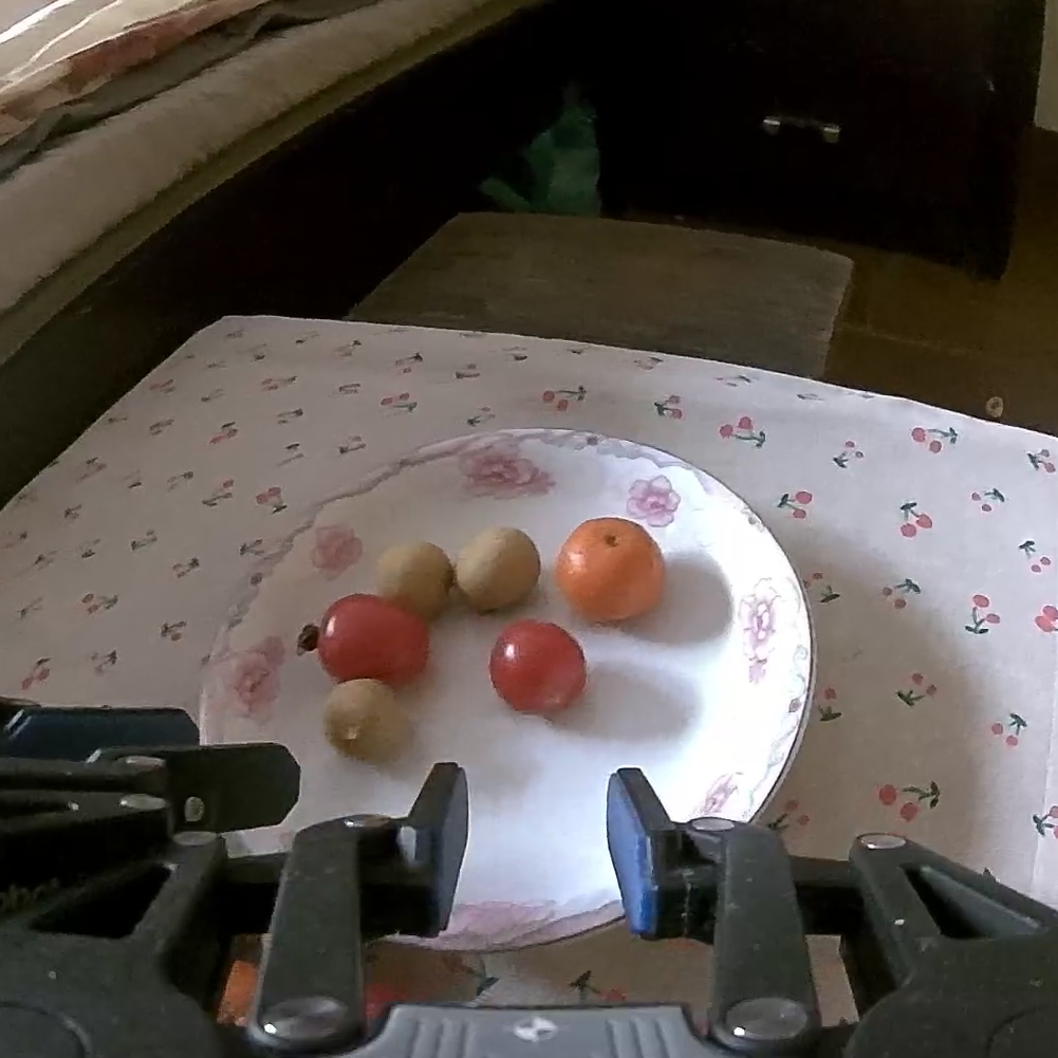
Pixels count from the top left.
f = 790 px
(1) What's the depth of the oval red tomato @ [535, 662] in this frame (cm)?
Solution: 23.3
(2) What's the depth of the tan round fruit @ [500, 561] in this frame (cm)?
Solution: 25.7
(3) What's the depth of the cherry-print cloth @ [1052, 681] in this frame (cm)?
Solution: 22.3
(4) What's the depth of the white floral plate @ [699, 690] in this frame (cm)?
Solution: 23.7
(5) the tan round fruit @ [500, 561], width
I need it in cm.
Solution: 2.8
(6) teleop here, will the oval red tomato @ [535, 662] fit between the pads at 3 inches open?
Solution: Yep.
